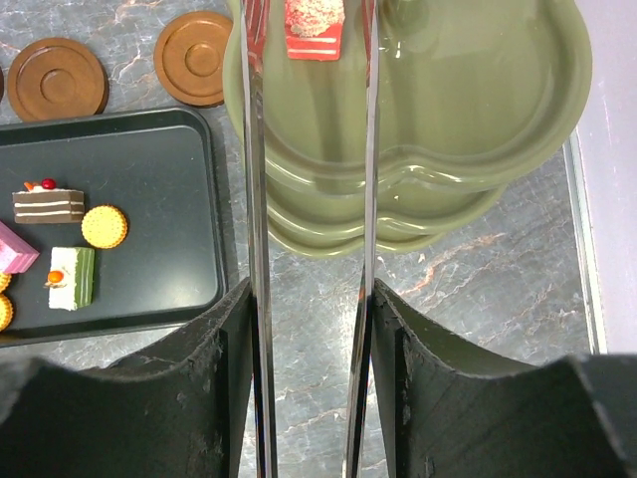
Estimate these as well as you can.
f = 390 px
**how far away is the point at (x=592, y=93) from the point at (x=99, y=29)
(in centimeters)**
~58.1 centimeters

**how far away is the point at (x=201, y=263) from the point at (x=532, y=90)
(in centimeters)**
~36.4 centimeters

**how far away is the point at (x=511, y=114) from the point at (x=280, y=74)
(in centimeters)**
~11.7 centimeters

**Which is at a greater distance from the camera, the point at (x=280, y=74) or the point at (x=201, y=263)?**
The point at (x=201, y=263), it's more distant.

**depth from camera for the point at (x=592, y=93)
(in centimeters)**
I'd estimate 44.6 centimeters.

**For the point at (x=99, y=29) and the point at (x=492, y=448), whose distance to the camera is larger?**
Looks like the point at (x=99, y=29).

